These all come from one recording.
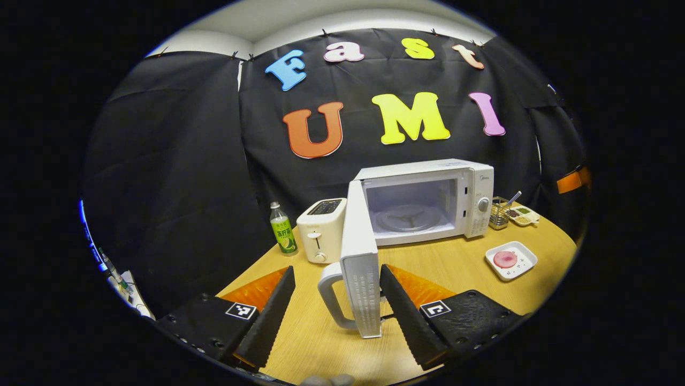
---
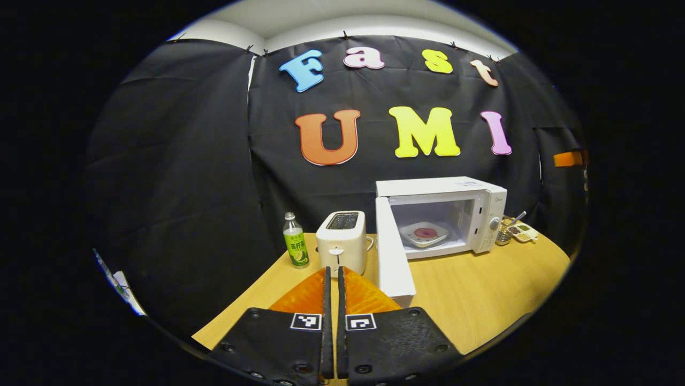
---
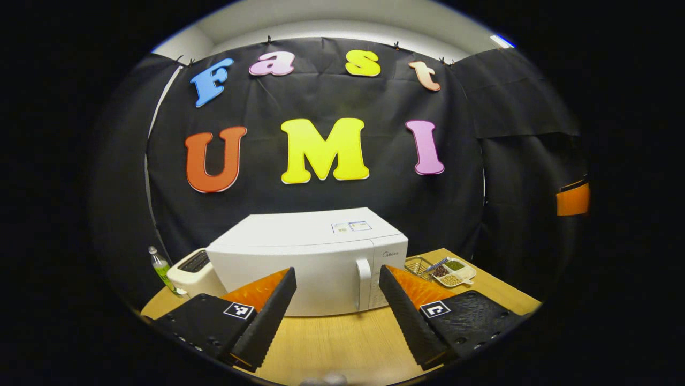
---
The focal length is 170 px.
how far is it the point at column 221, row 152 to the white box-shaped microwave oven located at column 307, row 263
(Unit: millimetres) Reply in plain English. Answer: The Euclidean distance from the point at column 221, row 152 to the white box-shaped microwave oven located at column 307, row 263 measures 604mm.
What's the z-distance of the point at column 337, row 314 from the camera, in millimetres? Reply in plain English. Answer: Measured from the camera, the point at column 337, row 314 is 332mm away.
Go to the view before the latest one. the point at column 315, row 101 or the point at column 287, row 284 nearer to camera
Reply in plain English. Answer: Checking the point at column 315, row 101 against the point at column 287, row 284, the one with less depth is the point at column 287, row 284.
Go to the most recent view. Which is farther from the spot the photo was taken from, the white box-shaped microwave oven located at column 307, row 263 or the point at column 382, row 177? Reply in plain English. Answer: Looking at the white box-shaped microwave oven located at column 307, row 263 and the point at column 382, row 177, the one further back is the point at column 382, row 177.
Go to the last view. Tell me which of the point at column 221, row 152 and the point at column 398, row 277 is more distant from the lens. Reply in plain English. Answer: Checking the point at column 221, row 152 against the point at column 398, row 277, the farther from the camera turns out to be the point at column 221, row 152.
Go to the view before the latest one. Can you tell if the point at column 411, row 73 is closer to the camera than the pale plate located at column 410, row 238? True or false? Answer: False
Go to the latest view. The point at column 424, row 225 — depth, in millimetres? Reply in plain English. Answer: The distance between the lens and the point at column 424, row 225 is 732mm.
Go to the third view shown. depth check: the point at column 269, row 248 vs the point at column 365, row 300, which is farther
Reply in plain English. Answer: Ranking the point at column 269, row 248 and the point at column 365, row 300 by depth, the farther comes out as the point at column 365, row 300.
